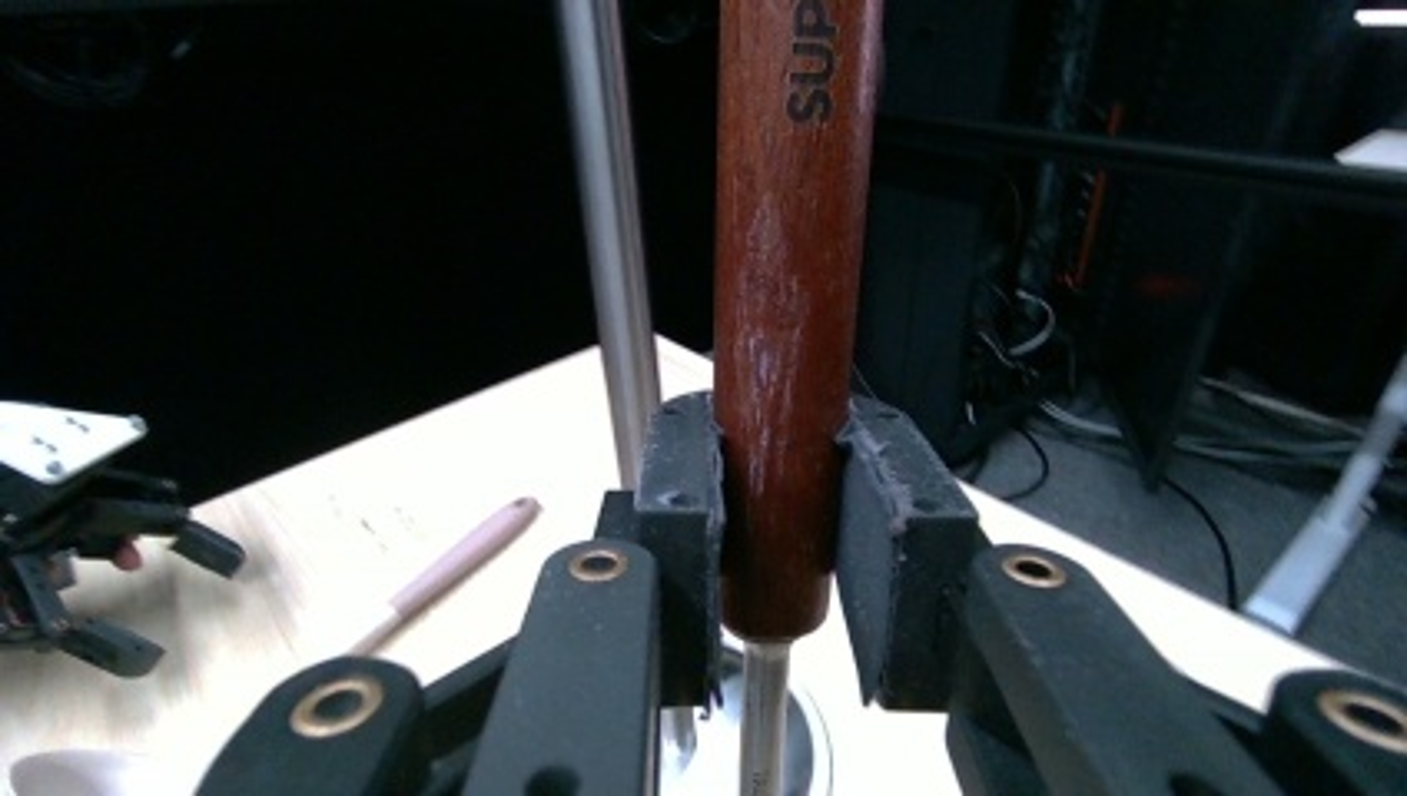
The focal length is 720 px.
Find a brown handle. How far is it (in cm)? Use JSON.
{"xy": [798, 44], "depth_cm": 7.6}
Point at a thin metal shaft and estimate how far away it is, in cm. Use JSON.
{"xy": [764, 655], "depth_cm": 10.6}
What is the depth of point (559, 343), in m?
1.38
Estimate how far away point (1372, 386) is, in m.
1.66
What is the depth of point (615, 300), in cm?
22.9
